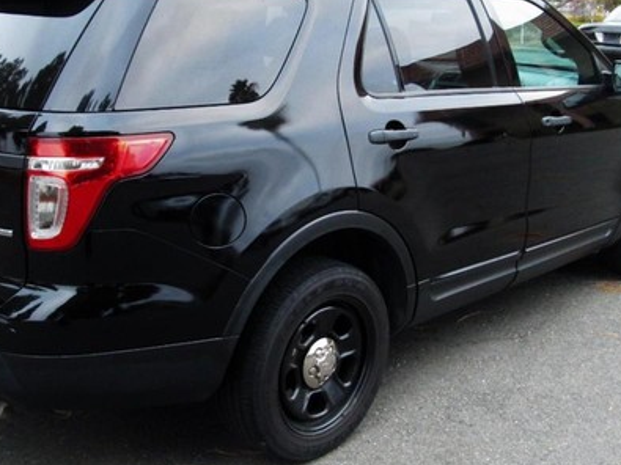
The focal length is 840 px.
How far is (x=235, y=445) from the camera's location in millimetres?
3219

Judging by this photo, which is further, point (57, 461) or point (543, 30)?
point (543, 30)

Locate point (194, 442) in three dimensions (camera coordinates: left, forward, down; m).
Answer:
(0.44, 3.24, 0.80)

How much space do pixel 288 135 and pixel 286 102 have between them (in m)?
0.12

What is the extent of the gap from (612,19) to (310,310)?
14393mm

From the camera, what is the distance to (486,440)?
332 cm

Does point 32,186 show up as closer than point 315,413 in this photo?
Yes

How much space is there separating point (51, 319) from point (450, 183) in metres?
1.75

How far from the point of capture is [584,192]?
438cm

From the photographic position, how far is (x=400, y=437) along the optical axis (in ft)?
10.9

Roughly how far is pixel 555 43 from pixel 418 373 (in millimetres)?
1853

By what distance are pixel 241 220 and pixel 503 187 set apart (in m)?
1.56

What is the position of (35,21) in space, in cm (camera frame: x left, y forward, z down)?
(89, 264, -68)

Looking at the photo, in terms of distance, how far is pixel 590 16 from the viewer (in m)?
31.5

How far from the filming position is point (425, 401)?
362 centimetres

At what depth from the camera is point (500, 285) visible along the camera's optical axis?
3959 millimetres

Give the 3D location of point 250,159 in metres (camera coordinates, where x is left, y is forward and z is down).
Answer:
(0.19, 2.70, -0.24)

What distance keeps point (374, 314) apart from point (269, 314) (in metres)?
0.57

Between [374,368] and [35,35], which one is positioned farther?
[374,368]

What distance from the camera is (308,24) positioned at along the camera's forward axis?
3.00 m

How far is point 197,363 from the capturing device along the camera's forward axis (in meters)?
2.71

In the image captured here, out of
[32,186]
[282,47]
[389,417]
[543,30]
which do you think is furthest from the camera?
[543,30]

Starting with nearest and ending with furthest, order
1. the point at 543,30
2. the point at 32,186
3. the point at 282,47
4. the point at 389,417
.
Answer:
the point at 32,186
the point at 282,47
the point at 389,417
the point at 543,30
